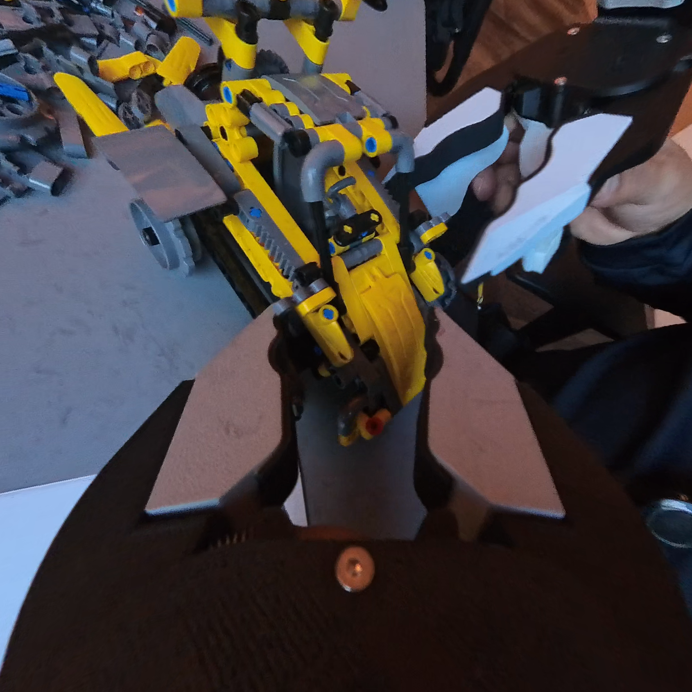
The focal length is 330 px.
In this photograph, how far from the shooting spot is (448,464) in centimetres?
6.9

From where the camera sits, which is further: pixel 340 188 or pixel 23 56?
pixel 23 56

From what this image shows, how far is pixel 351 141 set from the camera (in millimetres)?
110

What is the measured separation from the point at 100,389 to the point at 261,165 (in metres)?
0.11

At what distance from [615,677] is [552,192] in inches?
5.83

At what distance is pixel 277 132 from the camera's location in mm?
107

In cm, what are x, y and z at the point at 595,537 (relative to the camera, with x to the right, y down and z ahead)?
(4.3, 3.3, 5.6)

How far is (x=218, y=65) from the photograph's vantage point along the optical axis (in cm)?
14.5

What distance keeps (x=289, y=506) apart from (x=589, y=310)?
1.247ft

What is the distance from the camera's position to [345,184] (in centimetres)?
12.3

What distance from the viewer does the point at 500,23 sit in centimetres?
209.1

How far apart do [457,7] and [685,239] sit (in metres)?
0.86

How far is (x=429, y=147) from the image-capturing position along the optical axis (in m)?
0.17

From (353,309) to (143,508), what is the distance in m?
0.09

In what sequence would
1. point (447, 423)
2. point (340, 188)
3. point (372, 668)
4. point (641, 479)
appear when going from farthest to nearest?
point (641, 479) → point (340, 188) → point (447, 423) → point (372, 668)

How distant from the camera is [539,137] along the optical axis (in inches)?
6.85

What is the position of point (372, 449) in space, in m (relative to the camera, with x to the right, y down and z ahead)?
(0.015, 0.055, 0.176)

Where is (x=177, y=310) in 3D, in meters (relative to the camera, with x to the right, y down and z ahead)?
(-0.079, -0.017, 0.158)

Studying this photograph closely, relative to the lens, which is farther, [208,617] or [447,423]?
[447,423]

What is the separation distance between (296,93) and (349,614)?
0.15 m

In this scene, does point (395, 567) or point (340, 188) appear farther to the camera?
point (340, 188)

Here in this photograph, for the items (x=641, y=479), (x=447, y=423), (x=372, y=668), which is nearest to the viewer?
(x=372, y=668)

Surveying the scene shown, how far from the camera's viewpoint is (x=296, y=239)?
0.12 metres
